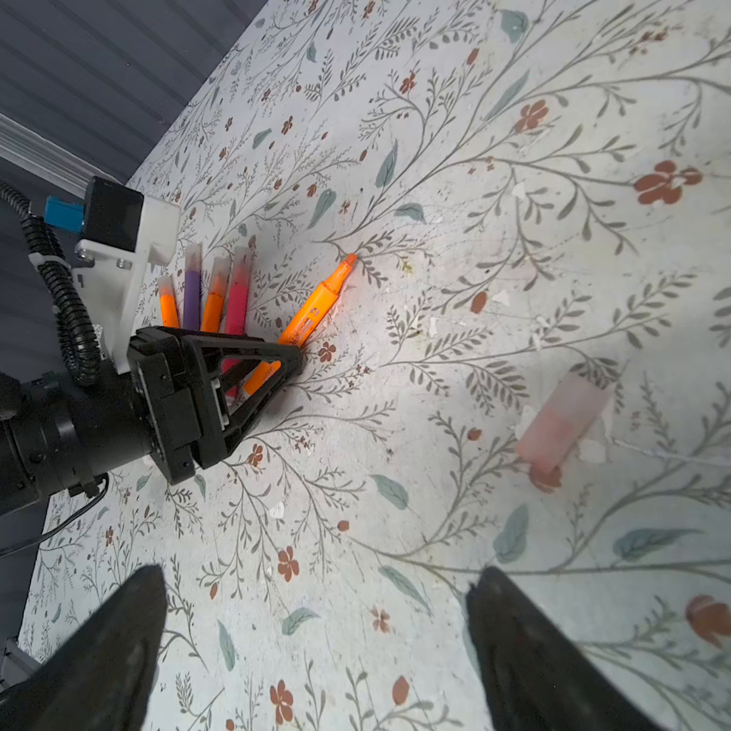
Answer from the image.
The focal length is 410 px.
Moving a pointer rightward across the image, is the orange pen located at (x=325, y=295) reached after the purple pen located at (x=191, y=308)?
yes
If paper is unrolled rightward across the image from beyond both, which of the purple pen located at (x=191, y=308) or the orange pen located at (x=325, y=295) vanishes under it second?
the orange pen
